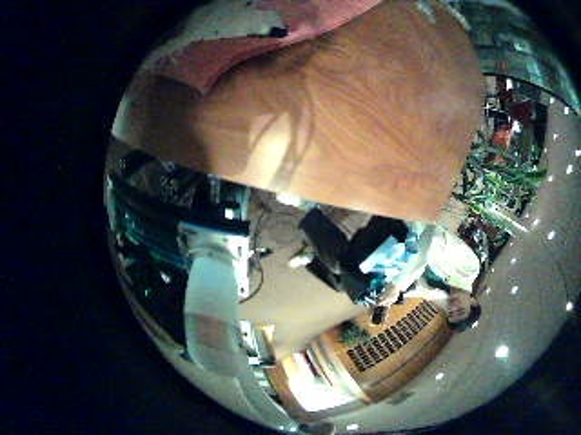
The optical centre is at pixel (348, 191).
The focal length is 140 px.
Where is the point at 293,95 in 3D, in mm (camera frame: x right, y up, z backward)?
(-51, 88, -103)

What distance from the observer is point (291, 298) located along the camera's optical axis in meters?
1.34

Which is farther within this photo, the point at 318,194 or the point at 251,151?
the point at 318,194

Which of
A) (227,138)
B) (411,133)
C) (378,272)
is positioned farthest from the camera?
(378,272)

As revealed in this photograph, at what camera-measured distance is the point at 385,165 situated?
191mm

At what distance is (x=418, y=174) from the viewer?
0.789ft

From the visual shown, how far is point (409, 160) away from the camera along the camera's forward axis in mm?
211

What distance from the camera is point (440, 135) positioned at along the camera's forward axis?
227 millimetres

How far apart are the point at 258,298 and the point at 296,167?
1.84m

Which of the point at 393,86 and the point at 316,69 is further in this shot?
the point at 393,86

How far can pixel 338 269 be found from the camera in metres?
0.53

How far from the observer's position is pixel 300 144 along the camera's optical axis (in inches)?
4.96

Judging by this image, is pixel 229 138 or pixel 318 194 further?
pixel 318 194

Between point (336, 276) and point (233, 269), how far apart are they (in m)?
0.74

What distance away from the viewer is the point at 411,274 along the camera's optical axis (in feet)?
1.52

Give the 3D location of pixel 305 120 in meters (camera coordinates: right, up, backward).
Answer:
(-0.041, 0.068, -0.119)

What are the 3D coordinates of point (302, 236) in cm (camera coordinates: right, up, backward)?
(-39.1, -38.1, -108.6)

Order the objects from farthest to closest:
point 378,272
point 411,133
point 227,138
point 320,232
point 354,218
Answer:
1. point 354,218
2. point 320,232
3. point 378,272
4. point 411,133
5. point 227,138

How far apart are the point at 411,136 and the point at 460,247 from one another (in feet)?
1.92

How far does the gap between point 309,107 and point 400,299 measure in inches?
31.35

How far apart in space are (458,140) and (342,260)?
588 millimetres

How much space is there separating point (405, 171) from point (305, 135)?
168mm

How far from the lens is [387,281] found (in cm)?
49.0
